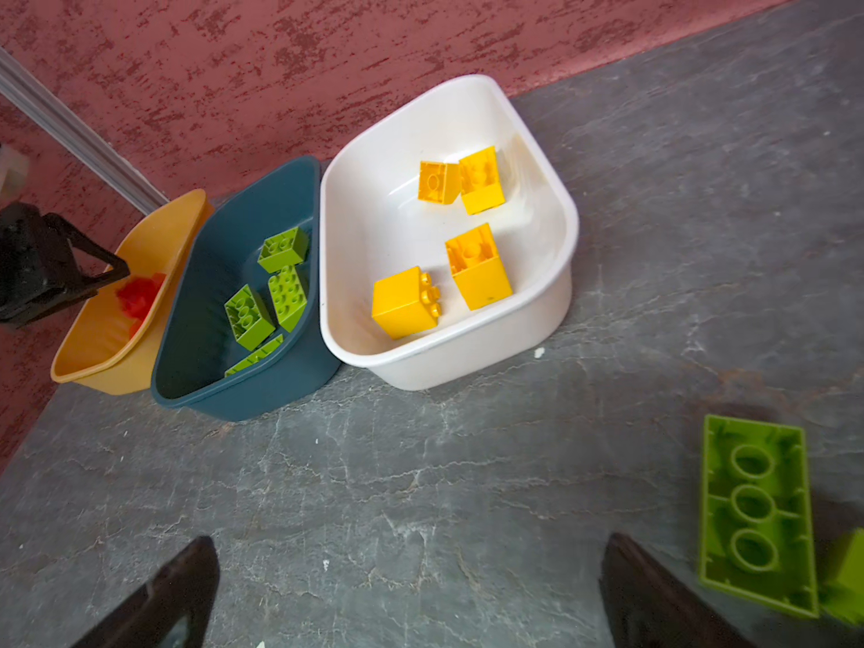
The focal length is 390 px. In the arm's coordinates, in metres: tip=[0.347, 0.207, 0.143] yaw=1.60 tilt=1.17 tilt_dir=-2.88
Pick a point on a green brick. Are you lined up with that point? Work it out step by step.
Green brick: pixel (756, 511)
Where the gripper would land, going straight down: (530, 605)
Gap right in the image ~ 0.098 m
Gap up in the image ~ 0.025 m
Image right, in the arm's axes = (cos(yaw), sin(yaw)) = (cos(1.60), sin(1.60)) = (-0.029, 1.000)
Image up, in the arm's axes = (-sin(yaw), cos(yaw)) = (-1.000, -0.029)
Move = gap right * image right + gap up * image up = 0.098 * (-0.029, 1.000) + 0.025 * (-1.000, -0.029) = (-0.028, 0.097) m
Target = tip + move = (0.347, 0.207) + (-0.028, 0.097) = (0.319, 0.304) m
Distance to move = sqrt((-0.028)**2 + 0.097**2) = 0.101 m
Lined up (within 0.02 m)? 0.101 >= 0.02, so no
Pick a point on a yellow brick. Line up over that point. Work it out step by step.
Yellow brick: pixel (477, 269)
Where the gripper would land, going straight down: (530, 605)
Gap right in the image ~ 0.011 m (as if seen from straight overhead; perspective puts the point's pixel left of the landing spot)
Gap up in the image ~ 0.166 m
Image right, in the arm's axes = (cos(yaw), sin(yaw)) = (cos(1.60), sin(1.60)) = (-0.029, 1.000)
Image up, in the arm's axes = (-sin(yaw), cos(yaw)) = (-1.000, -0.029)
Move = gap right * image right + gap up * image up = 0.011 * (-0.029, 1.000) + 0.166 * (-1.000, -0.029) = (-0.166, 0.006) m
Target = tip + move = (0.347, 0.207) + (-0.166, 0.006) = (0.181, 0.213) m
Distance to move = sqrt((-0.166)**2 + 0.006**2) = 0.166 m
Lined up already (within 0.02 m)? 0.166 >= 0.02, so no
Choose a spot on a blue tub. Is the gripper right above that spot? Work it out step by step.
Blue tub: pixel (273, 206)
Where the gripper would land, going straight down: (530, 605)
Gap right in the image ~ -0.202 m
Gap up in the image ~ 0.357 m
Image right, in the arm's axes = (cos(yaw), sin(yaw)) = (cos(1.60), sin(1.60)) = (-0.029, 1.000)
Image up, in the arm's axes = (-sin(yaw), cos(yaw)) = (-1.000, -0.029)
Move = gap right * image right + gap up * image up = -0.202 * (-0.029, 1.000) + 0.357 * (-1.000, -0.029) = (-0.351, -0.212) m
Target = tip + move = (0.347, 0.207) + (-0.351, -0.212) = (-0.004, -0.005) m
Distance to move = sqrt((-0.351)**2 + (-0.212)**2) = 0.410 m
Lined up (within 0.02 m)? 0.410 >= 0.02, so no
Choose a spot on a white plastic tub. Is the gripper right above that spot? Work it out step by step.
White plastic tub: pixel (384, 233)
Where the gripper would land, going straight down: (530, 605)
Gap right in the image ~ -0.080 m
Gap up in the image ~ 0.285 m
Image right, in the arm's axes = (cos(yaw), sin(yaw)) = (cos(1.60), sin(1.60)) = (-0.029, 1.000)
Image up, in the arm's axes = (-sin(yaw), cos(yaw)) = (-1.000, -0.029)
Move = gap right * image right + gap up * image up = -0.080 * (-0.029, 1.000) + 0.285 * (-1.000, -0.029) = (-0.283, -0.088) m
Target = tip + move = (0.347, 0.207) + (-0.283, -0.088) = (0.064, 0.119) m
Distance to move = sqrt((-0.283)**2 + (-0.088)**2) = 0.296 m
Lined up (within 0.02 m)? 0.296 >= 0.02, so no
